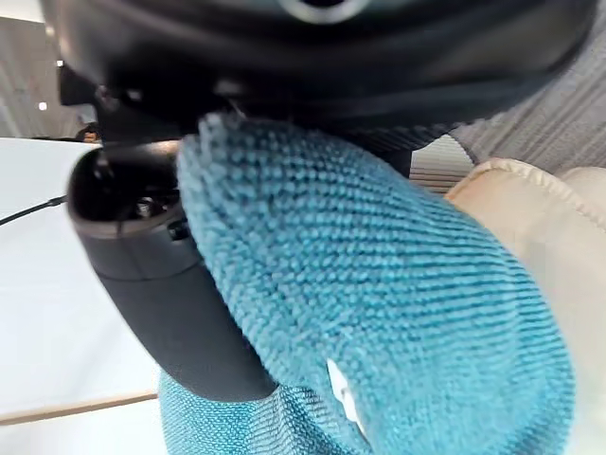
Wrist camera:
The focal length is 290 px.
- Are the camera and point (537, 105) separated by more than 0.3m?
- yes
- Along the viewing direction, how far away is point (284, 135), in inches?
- 2.1in
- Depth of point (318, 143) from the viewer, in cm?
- 5.5cm
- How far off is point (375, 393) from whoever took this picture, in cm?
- 6.1cm
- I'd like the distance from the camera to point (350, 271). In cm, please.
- 5.6cm
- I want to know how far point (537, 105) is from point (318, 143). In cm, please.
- 80.8cm
